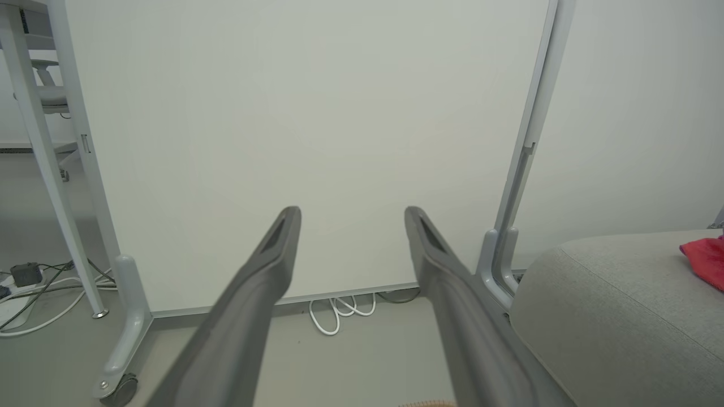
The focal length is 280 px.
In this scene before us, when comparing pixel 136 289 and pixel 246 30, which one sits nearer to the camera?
pixel 246 30

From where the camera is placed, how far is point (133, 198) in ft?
1.840

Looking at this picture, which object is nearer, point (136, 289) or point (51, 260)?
point (136, 289)

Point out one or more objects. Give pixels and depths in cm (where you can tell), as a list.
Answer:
- red cloth [706, 260]
- seat [610, 316]: 42.3 cm

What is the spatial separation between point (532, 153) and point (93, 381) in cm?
118.8

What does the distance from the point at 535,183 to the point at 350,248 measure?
22.26 inches

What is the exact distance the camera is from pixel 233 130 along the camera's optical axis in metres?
0.559

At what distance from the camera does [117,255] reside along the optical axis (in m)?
0.595

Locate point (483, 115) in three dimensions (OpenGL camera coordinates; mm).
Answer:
(301, 195, -677)

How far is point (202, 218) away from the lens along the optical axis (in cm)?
60.9

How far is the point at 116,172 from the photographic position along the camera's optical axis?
1.758 ft

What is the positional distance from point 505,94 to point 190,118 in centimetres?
70.6

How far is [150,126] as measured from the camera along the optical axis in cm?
52.2

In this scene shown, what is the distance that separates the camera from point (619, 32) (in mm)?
677

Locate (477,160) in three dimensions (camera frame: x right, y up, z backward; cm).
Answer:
(30.3, 8.9, -71.9)

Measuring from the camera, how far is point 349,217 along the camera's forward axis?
69.2cm

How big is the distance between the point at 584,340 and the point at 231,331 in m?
0.609

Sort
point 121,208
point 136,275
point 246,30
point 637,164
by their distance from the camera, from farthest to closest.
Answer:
point 637,164, point 136,275, point 121,208, point 246,30
